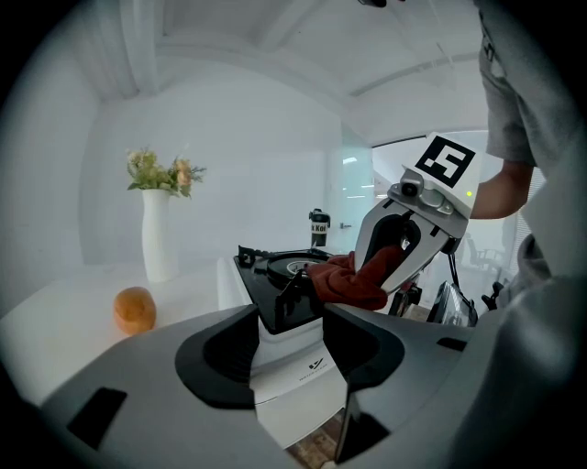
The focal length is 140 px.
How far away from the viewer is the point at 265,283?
0.179 meters

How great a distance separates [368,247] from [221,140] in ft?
3.918

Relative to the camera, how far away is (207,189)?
87.3cm

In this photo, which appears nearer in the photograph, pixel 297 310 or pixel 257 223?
pixel 297 310

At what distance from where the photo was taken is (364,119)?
171.4cm

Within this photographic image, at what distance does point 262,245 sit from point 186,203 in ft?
2.188

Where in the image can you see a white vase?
[158,238]

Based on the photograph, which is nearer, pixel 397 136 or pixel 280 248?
pixel 280 248

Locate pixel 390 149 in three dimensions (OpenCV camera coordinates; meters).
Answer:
(1.616, -1.441, 1.808)

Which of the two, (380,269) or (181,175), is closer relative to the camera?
(380,269)

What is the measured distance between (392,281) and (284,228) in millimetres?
1149

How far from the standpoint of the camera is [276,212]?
1185 millimetres

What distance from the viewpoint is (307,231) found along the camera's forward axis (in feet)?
4.559

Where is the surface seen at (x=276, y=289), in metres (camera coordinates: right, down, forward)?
(-0.021, 0.068, 0.169)

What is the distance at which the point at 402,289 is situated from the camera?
158 mm

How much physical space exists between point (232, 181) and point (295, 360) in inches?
43.63

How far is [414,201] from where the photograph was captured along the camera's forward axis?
0.129m

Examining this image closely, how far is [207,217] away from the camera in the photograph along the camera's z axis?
0.903m
